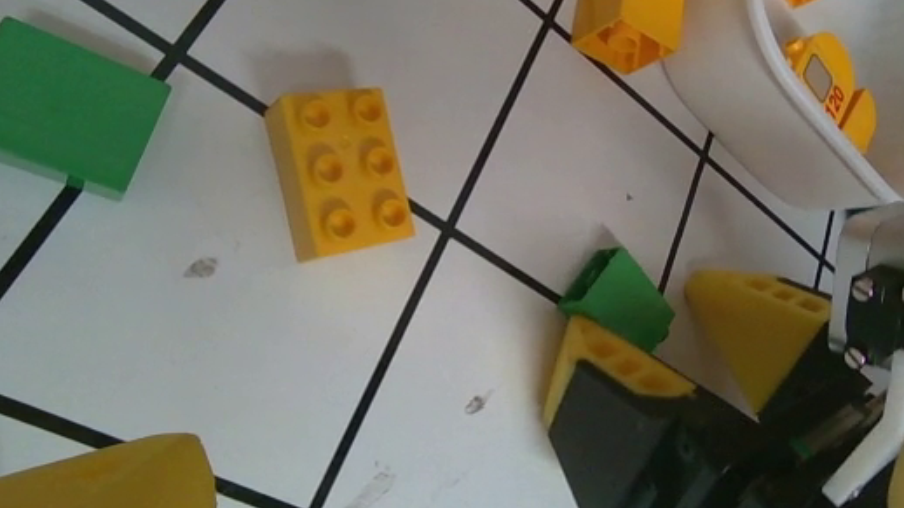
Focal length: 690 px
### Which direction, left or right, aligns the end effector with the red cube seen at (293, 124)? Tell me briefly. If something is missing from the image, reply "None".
None

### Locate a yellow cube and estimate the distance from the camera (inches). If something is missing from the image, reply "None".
(629, 6), 10 inches

